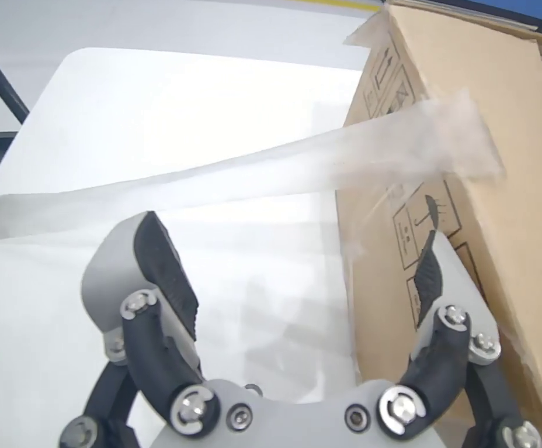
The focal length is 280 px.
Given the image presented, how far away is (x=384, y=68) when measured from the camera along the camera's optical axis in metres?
0.175

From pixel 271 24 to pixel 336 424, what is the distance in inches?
80.99

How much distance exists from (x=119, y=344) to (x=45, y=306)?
0.190m

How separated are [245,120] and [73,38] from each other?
166.3 centimetres

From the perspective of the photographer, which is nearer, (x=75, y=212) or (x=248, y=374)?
(x=248, y=374)

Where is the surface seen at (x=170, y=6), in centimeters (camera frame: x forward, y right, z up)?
(165.4, -60.4, 129.5)

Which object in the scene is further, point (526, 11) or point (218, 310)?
point (526, 11)

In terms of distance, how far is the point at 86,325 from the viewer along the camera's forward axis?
21.7cm

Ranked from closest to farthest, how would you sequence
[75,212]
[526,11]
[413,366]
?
1. [413,366]
2. [75,212]
3. [526,11]

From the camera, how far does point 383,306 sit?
6.63 inches

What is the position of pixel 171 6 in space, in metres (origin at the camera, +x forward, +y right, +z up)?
(1.656, -0.601, 1.296)

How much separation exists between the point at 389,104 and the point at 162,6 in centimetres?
205.1

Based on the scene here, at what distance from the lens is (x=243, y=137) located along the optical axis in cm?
32.0

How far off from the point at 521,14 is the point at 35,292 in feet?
11.162

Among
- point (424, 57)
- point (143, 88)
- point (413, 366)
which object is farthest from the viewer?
point (143, 88)

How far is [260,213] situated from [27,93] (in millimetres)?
1475

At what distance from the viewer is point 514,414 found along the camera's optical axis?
61 millimetres

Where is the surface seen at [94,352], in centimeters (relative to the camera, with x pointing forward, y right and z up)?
(20.8, -12.7, -9.3)

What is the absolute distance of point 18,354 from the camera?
204 millimetres

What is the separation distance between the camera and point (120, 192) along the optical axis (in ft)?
0.907

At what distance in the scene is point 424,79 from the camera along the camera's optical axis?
0.428ft

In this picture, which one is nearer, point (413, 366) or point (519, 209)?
point (413, 366)

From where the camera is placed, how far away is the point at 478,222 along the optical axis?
9.8cm
